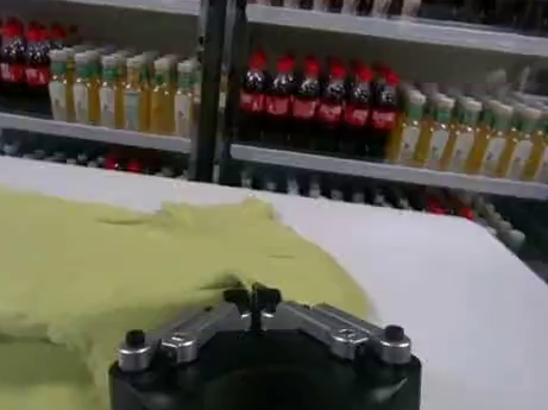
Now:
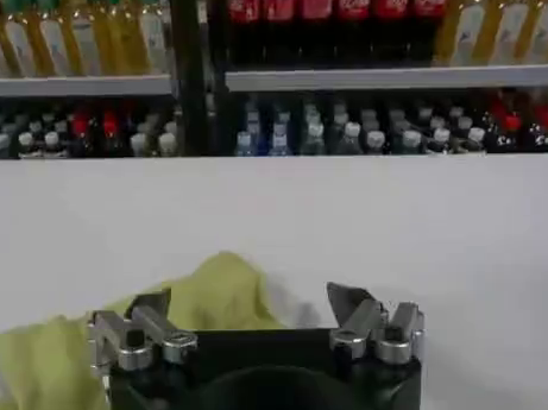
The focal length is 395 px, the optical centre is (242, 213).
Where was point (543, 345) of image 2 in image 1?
[376, 280]
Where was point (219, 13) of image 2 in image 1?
[231, 103]
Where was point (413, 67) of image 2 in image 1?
[368, 161]
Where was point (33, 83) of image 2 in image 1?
[82, 129]
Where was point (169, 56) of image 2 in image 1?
[192, 126]
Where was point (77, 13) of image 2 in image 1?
[129, 86]
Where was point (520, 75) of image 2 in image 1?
[444, 179]
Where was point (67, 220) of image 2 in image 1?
[134, 202]
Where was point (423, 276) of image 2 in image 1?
[328, 251]
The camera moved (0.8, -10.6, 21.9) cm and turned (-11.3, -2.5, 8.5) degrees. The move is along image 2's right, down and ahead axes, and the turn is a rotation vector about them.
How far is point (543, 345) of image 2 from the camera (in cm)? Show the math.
Match in image 1: (376, 280)
Lens distortion: small
With the camera's turn undone = (376, 280) rotated by (11.3, 2.5, -8.5) degrees = (397, 180)
Parallax in y = 180 − 345 = -165 px
Pixels from centre = 180 − 213 = -33 px
Depth = (focal length × move down − pixels from centre × move ahead) ÷ parallax = (395 × (-10.6) − (-33) × 21.9) ÷ (-165) = (-4187 − (-722.7)) ÷ (-165) = -3464.3 ÷ (-165) = 21.0 cm
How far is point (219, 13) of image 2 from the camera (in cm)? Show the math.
Match in image 1: (231, 103)
Lens distortion: small
With the camera's turn undone = (231, 103) rotated by (11.3, 2.5, -8.5) degrees = (225, 15)
Parallax in x = 225 − 219 = 6 px, too small to triangulate
Depth by eye ≈ 77.9 cm
